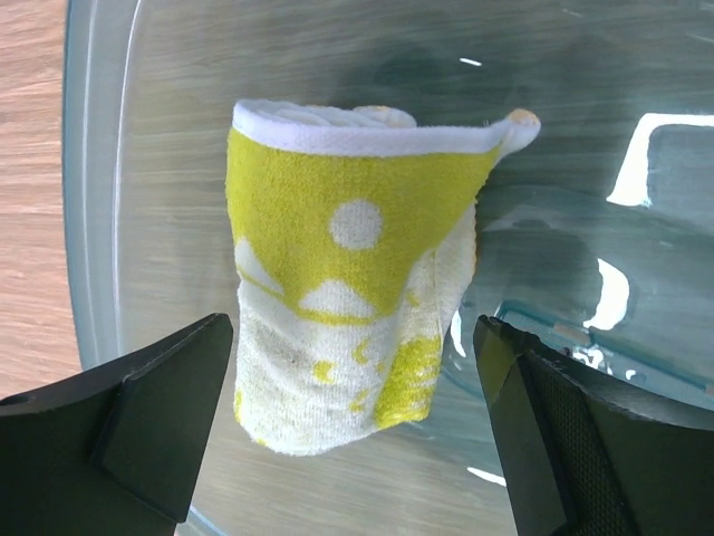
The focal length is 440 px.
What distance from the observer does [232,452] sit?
0.930 feet

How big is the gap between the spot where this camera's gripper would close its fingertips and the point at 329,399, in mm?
28

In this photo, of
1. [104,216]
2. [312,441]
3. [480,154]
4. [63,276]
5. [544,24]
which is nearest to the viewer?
[480,154]

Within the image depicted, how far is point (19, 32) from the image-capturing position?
0.707 feet

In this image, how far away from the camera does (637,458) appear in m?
0.064

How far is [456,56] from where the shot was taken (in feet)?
0.498

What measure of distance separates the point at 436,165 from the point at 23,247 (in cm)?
28.8

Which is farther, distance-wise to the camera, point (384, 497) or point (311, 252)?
point (384, 497)

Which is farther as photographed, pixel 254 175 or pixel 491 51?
pixel 491 51

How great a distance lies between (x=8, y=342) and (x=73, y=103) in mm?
215

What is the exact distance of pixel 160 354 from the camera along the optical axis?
0.100 meters

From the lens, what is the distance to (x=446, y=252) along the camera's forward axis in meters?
0.143

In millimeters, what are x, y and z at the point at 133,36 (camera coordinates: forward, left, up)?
(194, 101, 104)

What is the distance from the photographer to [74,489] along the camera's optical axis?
0.228 ft

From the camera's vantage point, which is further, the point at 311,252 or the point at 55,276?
the point at 55,276

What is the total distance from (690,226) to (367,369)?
0.391 feet

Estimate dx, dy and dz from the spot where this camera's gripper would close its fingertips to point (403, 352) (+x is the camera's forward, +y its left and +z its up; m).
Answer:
(0.008, -0.019, -0.012)

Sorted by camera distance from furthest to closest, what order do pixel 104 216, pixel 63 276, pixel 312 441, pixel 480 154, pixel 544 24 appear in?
pixel 63 276 → pixel 104 216 → pixel 312 441 → pixel 544 24 → pixel 480 154

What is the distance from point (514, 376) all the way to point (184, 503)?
3.64 inches

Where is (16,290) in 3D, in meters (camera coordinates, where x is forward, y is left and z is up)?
(0.300, 0.238, -0.016)

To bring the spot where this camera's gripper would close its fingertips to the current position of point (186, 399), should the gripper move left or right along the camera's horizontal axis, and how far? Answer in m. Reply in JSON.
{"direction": "left", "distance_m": 0.041}

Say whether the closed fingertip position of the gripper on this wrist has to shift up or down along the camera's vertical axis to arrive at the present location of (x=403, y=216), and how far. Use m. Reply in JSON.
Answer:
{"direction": "up", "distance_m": 0.032}

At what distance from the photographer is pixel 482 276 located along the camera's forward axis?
7.03 inches

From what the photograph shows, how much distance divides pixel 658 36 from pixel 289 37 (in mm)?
125

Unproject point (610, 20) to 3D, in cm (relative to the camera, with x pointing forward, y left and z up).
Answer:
(13.3, -7.8, 7.6)

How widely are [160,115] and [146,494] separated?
17.1 centimetres

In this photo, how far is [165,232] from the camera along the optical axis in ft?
0.759
